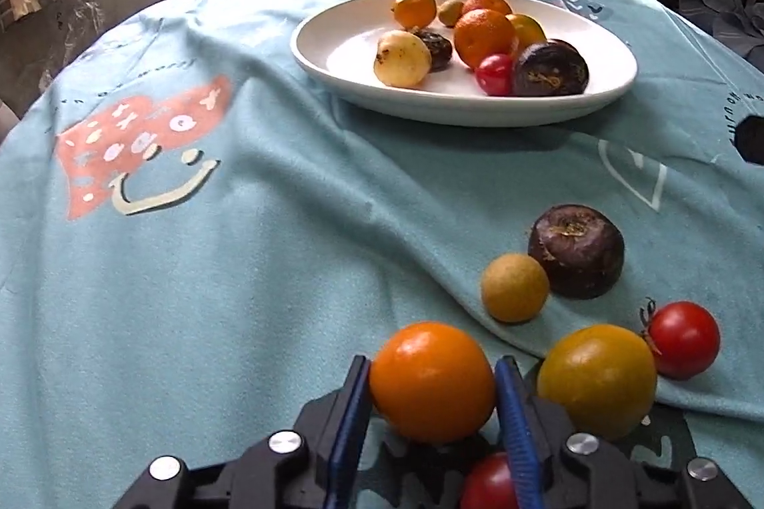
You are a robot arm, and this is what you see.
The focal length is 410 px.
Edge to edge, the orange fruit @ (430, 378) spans 34 mm.
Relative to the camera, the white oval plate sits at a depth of 280 mm.
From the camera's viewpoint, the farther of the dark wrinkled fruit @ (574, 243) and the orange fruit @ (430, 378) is the dark wrinkled fruit.
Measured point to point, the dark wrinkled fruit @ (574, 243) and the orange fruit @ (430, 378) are 86 mm apart.
